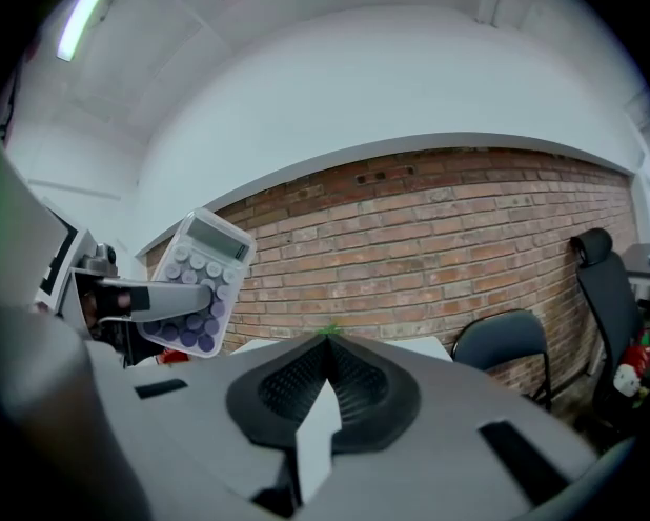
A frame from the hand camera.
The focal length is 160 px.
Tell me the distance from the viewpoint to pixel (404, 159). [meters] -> 0.502m.
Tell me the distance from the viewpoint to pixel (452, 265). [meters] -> 0.464m.
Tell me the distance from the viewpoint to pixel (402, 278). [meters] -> 0.518m.
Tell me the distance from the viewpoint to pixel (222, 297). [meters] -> 0.148m.
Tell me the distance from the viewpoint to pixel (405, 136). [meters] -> 0.376m.
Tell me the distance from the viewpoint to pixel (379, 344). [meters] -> 0.092m.
